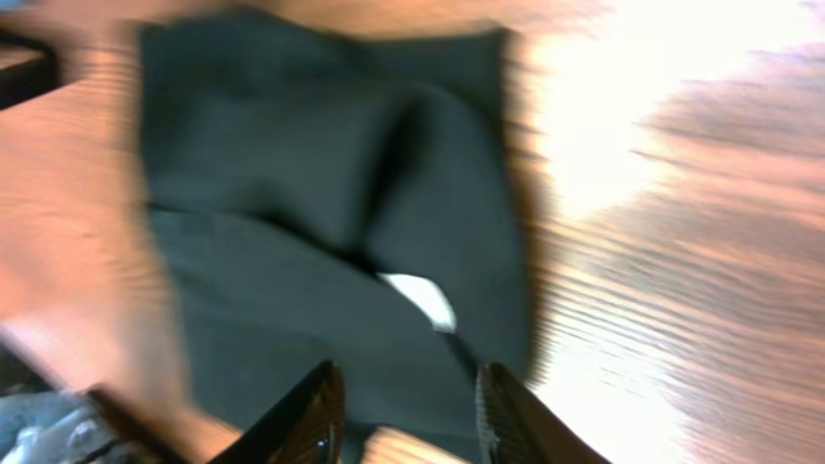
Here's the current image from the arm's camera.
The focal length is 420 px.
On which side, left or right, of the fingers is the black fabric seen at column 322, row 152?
Pretty sure it's left.
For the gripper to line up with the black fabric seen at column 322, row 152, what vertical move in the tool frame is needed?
Go 25 millimeters up.
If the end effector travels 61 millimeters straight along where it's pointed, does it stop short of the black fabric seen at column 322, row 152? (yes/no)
yes
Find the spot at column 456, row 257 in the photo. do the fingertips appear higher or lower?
The fingertips are lower in the photo.
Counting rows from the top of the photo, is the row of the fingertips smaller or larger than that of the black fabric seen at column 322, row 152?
The row number is larger for the fingertips.
